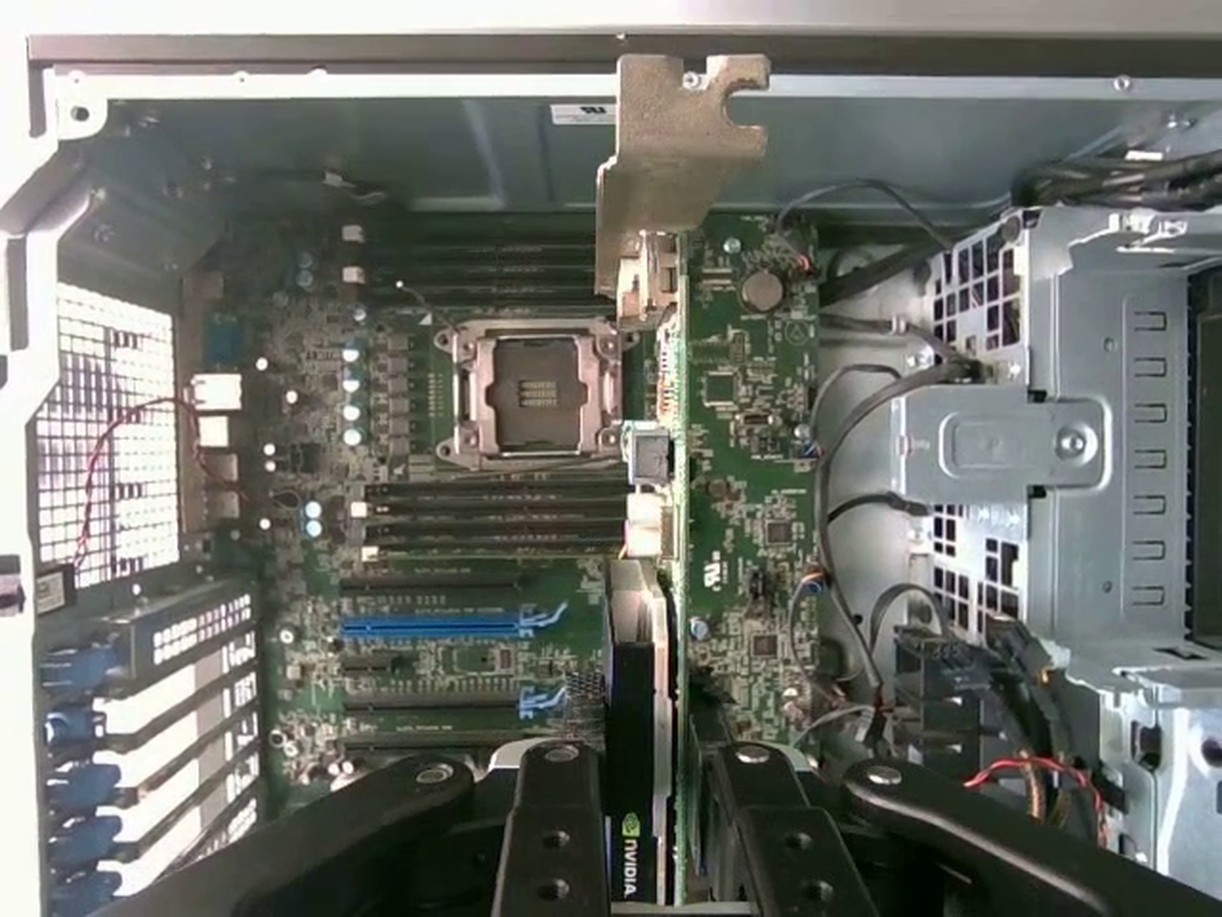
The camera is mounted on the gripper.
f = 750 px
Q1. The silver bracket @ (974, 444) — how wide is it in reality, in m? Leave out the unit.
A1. 0.048

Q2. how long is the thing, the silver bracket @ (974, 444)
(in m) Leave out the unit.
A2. 0.088

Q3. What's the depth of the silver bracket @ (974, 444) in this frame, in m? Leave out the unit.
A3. 0.307

